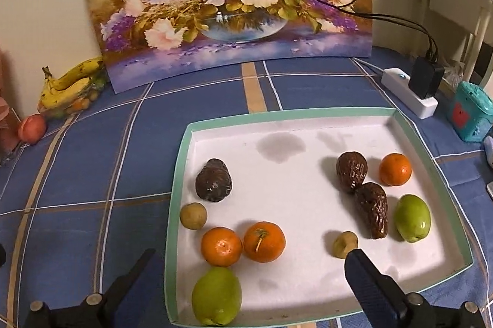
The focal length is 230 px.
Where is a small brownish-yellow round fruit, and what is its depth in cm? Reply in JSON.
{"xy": [194, 216], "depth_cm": 21.6}
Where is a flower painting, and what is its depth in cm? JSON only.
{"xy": [177, 2], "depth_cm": 31.8}
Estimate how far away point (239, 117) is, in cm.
28.1
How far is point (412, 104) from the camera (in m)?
0.308
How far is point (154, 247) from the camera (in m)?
0.224
